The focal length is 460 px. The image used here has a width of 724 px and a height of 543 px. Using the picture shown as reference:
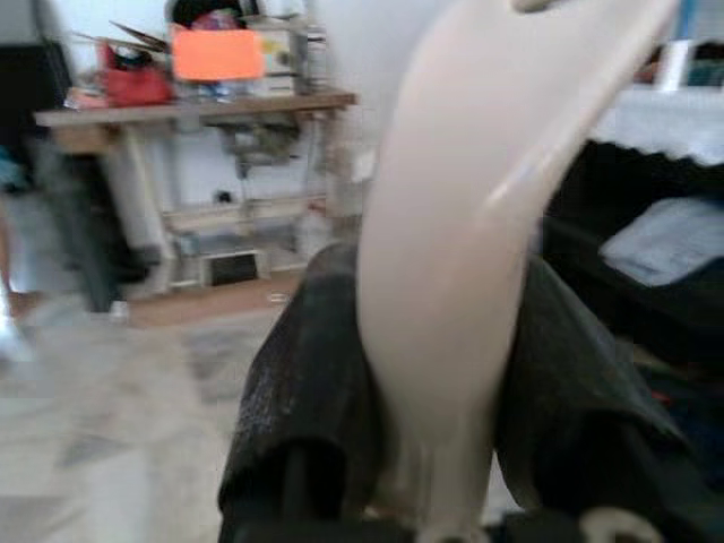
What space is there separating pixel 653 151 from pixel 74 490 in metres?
1.38

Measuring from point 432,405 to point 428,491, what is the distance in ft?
0.05

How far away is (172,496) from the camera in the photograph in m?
0.94

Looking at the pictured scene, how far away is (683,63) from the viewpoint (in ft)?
3.03

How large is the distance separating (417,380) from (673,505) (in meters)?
0.05

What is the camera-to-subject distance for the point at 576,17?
2.94 inches

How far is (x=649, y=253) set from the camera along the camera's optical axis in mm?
843

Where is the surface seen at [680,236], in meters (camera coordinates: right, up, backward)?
(0.584, 0.050, -0.847)

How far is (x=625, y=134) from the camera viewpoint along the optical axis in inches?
37.30

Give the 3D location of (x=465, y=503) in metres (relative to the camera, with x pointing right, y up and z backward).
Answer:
(0.016, -0.037, -0.071)

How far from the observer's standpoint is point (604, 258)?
3.098ft

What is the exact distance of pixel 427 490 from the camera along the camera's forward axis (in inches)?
2.76

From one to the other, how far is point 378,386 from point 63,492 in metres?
1.19

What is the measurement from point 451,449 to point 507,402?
11 mm

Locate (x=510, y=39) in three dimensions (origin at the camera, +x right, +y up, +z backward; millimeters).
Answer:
(25, 38, -78)

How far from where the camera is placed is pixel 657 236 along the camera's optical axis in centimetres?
85.8

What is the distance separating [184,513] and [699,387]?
100.1cm

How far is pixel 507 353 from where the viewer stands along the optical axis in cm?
6.4
